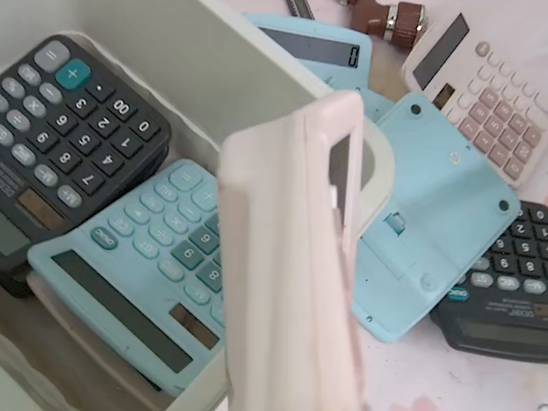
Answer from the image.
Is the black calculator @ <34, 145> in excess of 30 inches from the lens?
nope

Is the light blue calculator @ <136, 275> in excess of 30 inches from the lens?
nope

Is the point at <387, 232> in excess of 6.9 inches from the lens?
yep

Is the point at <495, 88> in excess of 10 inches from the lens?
yep

